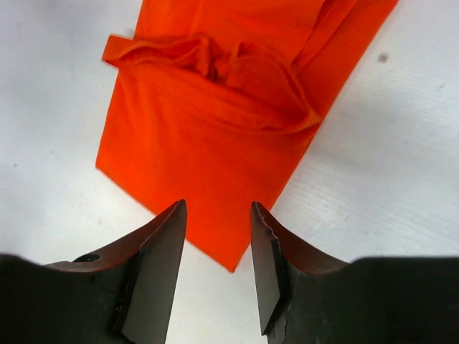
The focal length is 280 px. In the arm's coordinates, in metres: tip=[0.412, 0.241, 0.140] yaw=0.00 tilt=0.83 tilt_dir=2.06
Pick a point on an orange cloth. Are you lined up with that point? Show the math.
Orange cloth: at (228, 85)
Where the gripper would land if lowered vertically: (282, 175)
Error right in the picture ~ -0.050 m
Error up in the picture ~ 0.079 m
Picture right, in the arm's axes = (cos(yaw), sin(yaw)) = (cos(0.00), sin(0.00)) = (1.000, 0.000)
Picture up, in the arm's axes = (-sin(yaw), cos(yaw)) = (0.000, 1.000)
Move = error right * picture right + error up * picture up = -0.050 * (1.000, 0.000) + 0.079 * (0.000, 1.000) = (-0.050, 0.079) m
Target = tip + move = (0.412, 0.241) + (-0.050, 0.079) = (0.362, 0.320) m
Distance to move = sqrt((-0.050)**2 + 0.079**2) = 0.093 m
Lined up (within 0.02 m)? 0.093 >= 0.02, so no
